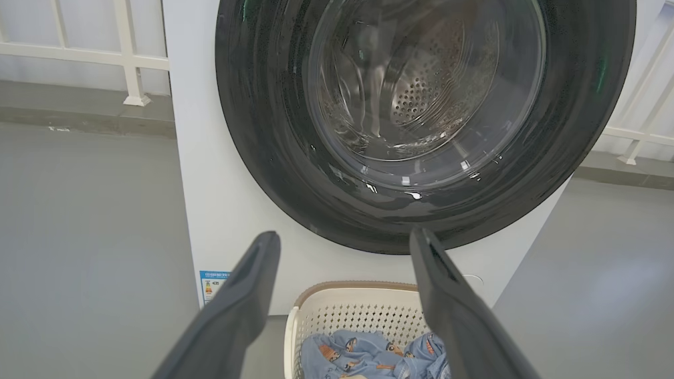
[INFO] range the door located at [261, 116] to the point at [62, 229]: 0.648 m
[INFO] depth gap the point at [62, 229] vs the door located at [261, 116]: 0.360 m
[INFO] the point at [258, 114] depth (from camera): 0.369 m
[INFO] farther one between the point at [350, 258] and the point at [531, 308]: the point at [531, 308]
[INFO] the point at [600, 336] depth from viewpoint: 0.680 m
